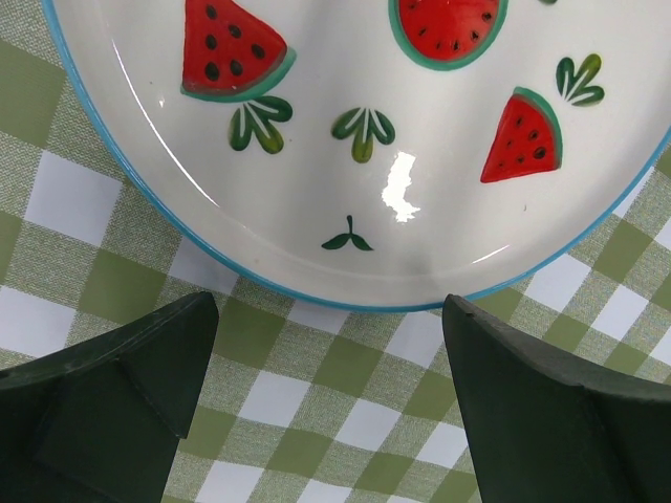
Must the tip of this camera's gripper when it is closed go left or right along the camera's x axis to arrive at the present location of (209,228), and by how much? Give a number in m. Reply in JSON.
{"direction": "left", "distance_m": 0.037}

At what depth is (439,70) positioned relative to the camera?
0.136m

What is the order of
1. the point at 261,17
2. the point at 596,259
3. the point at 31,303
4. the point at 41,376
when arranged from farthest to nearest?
the point at 596,259 → the point at 31,303 → the point at 261,17 → the point at 41,376

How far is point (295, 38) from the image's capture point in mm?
123

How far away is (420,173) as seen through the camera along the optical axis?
14.6 cm

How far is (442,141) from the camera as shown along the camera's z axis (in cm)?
14.4

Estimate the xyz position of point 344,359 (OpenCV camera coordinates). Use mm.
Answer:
(2, 45, 177)

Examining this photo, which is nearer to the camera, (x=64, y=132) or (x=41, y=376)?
(x=41, y=376)

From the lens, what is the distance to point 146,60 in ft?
0.383

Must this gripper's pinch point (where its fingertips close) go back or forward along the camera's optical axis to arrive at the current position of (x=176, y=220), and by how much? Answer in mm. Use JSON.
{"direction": "back", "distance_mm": 27}

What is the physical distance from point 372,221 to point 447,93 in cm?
5.0

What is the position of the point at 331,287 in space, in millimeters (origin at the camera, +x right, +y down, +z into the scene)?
(-3, 11, 145)

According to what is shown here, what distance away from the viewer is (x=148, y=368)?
0.098 meters

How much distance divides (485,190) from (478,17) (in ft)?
0.191

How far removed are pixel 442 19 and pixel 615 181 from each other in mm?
92

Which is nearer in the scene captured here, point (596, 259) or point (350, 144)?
point (350, 144)

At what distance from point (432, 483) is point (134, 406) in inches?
7.05

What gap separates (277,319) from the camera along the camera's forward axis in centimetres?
16.2

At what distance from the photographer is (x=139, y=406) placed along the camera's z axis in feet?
0.310

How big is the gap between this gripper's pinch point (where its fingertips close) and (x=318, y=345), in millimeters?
31

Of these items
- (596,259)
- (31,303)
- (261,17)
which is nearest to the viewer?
(261,17)

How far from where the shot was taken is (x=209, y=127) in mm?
126

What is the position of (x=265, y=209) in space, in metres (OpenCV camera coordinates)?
(-0.025, -0.016, 0.138)

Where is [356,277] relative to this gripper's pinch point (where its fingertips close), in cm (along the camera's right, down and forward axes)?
(1.1, -0.8, 0.1)

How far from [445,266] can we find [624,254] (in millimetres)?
98

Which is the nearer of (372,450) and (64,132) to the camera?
(64,132)

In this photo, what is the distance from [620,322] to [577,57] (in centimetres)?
13.3
